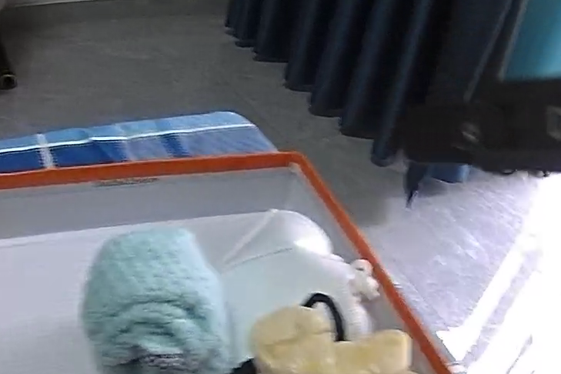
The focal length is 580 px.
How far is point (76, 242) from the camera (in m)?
0.355
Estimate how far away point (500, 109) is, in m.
0.107
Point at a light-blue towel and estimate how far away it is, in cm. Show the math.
Position in the image: (155, 318)
Edge pixels: (93, 345), (221, 285)
Size in pixels = √((221 - 93)² + (345 - 285)²) = 141 px
Actual size ≈ 6.4 cm
Depth = focal length · actual size / size in pixels = 580 · 6.4 / 141 = 26.3 cm
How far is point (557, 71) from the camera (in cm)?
109.2
